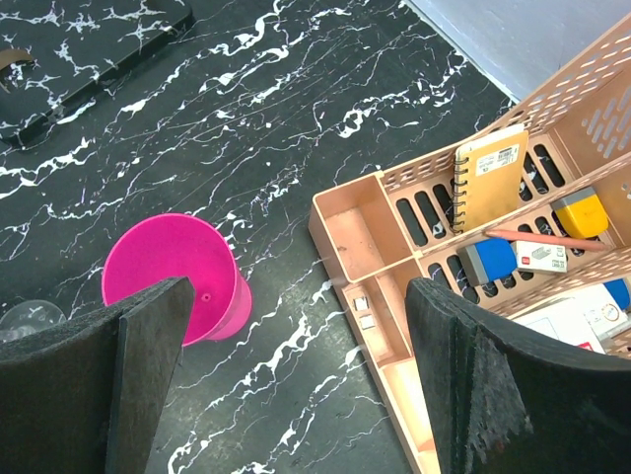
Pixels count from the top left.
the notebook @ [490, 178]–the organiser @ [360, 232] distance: 14.3 centimetres
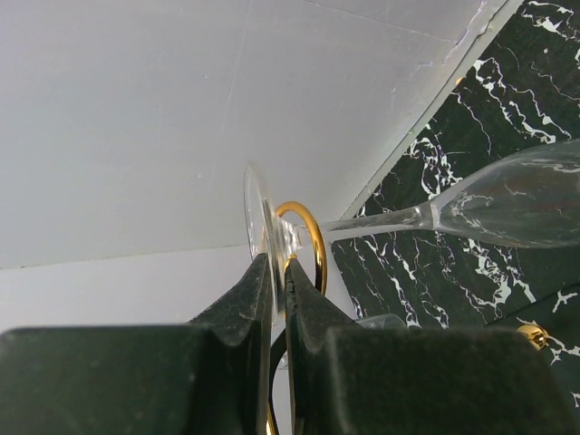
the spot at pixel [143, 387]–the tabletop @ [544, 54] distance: 39.7 centimetres
